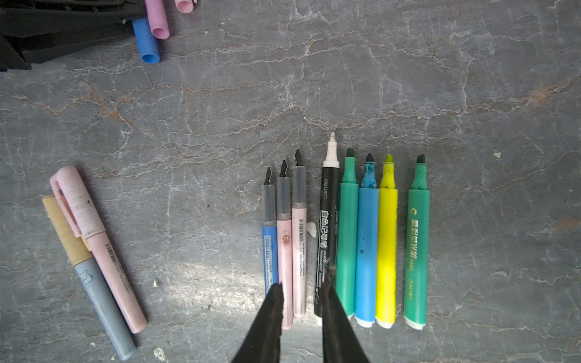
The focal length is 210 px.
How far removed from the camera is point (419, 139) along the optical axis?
170mm

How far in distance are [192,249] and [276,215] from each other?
0.074 m

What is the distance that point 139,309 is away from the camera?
7.08 inches

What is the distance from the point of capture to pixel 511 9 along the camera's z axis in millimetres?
166

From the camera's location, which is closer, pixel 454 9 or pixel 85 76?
pixel 454 9

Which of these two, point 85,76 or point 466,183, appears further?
point 85,76

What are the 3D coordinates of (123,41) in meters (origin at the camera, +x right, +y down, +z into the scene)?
(-0.144, -0.114, 0.187)

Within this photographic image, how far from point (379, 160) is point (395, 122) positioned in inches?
1.28

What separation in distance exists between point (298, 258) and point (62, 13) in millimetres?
215

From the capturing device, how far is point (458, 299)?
6.55 inches

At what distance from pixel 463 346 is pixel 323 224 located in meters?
0.146

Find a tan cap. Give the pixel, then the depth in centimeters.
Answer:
(59, 225), 17.6 centimeters

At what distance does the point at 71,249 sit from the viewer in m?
0.175

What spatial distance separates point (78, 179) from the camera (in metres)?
0.181

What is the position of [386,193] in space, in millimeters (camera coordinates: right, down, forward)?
(73, 9, 158)

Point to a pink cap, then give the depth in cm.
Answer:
(77, 199), 17.6 cm

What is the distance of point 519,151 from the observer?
164 millimetres

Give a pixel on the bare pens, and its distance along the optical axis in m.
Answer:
(365, 254), 0.158 m

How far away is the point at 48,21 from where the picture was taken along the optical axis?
0.440 ft
